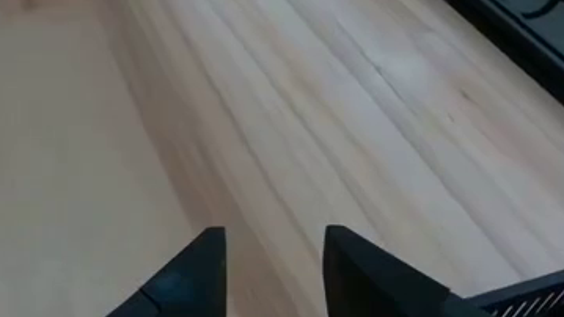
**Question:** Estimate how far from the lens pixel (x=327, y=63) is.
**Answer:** 348 millimeters

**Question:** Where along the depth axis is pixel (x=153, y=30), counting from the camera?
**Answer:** 332 millimeters

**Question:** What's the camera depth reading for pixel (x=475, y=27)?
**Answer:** 414 millimeters

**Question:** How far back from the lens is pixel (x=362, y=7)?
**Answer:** 402 millimeters

